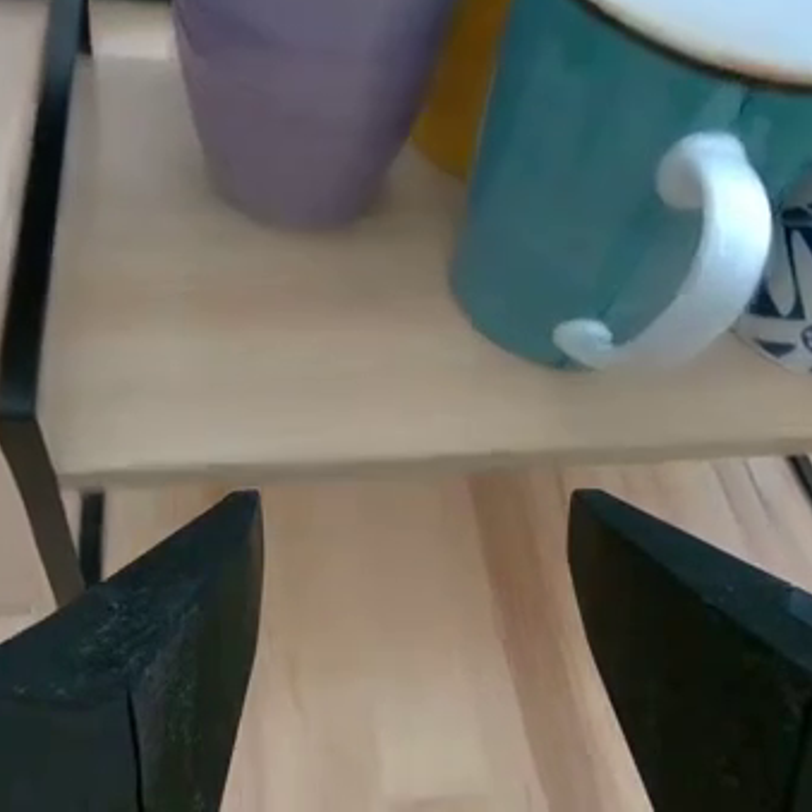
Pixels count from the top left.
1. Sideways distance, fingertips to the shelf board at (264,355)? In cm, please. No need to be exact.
4 left
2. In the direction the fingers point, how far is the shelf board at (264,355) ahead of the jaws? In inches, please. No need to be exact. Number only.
5
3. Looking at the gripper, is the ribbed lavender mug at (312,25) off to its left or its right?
left
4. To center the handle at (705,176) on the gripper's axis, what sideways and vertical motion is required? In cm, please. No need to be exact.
7 right, 4 up
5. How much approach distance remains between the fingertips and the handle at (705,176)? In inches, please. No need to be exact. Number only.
3
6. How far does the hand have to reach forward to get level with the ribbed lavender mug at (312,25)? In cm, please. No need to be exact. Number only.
14
